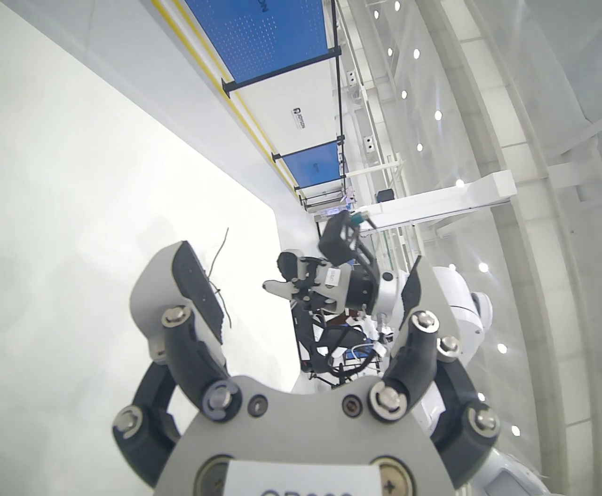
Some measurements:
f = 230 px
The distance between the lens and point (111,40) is eighty-nine centimetres.
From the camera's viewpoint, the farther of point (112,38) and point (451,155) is point (451,155).
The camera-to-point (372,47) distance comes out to five hundred twenty-six centimetres.
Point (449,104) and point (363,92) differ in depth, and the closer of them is point (449,104).
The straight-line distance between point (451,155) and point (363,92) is two hundred fifty-one centimetres.
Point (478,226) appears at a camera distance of four hundred ninety-eight centimetres.
